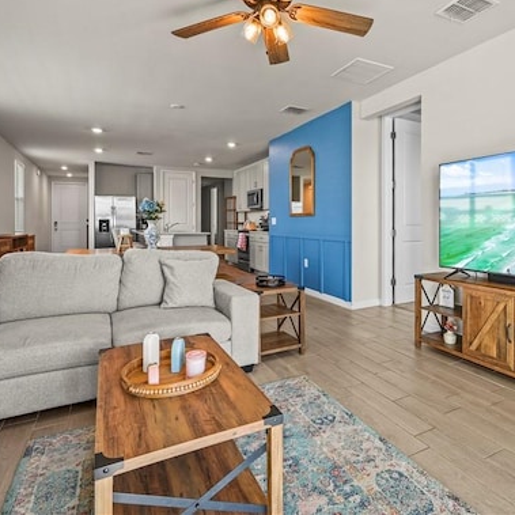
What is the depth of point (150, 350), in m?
1.565
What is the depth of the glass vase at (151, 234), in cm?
393.8
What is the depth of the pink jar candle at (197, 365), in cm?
155.0
